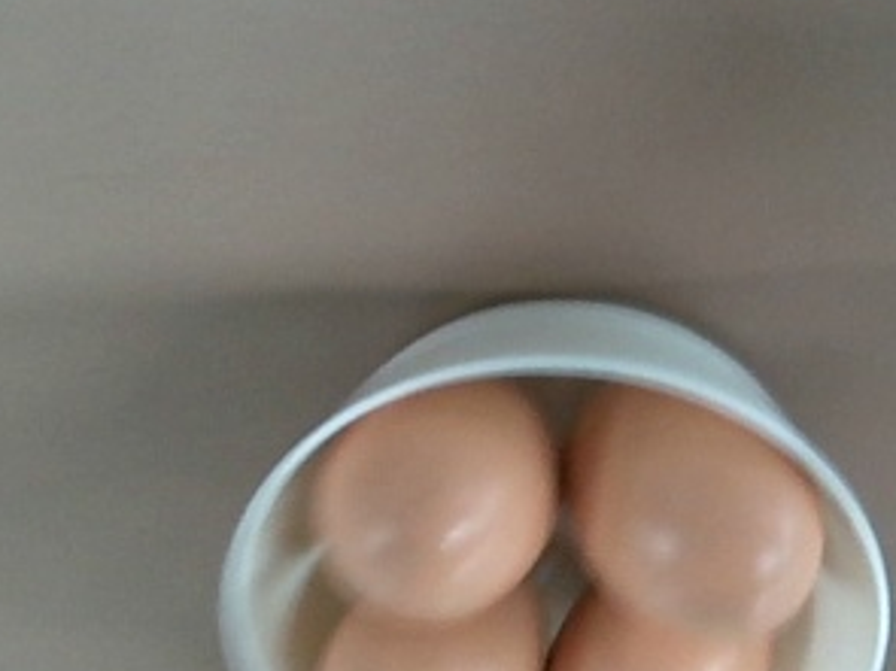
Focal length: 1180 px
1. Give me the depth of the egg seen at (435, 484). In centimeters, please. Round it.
19
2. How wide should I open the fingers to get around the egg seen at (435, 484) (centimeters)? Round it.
4
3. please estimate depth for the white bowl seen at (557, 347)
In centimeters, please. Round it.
20
